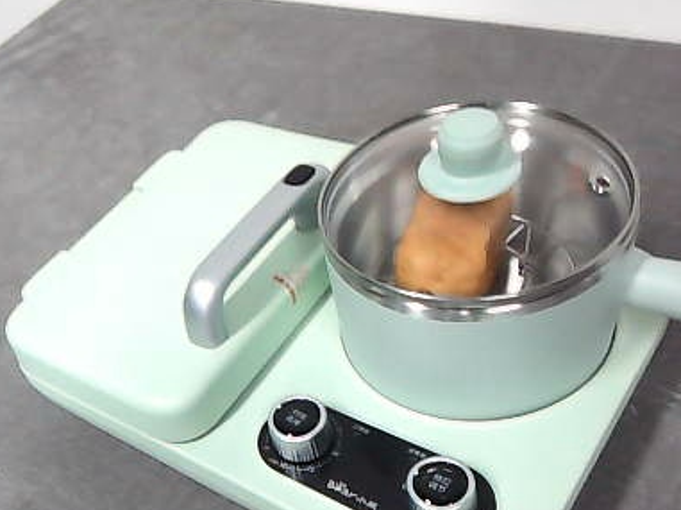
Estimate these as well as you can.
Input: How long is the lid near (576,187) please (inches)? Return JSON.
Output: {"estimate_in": 6.1}
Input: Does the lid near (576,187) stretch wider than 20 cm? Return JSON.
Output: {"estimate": false}
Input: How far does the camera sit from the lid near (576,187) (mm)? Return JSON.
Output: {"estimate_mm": 422}
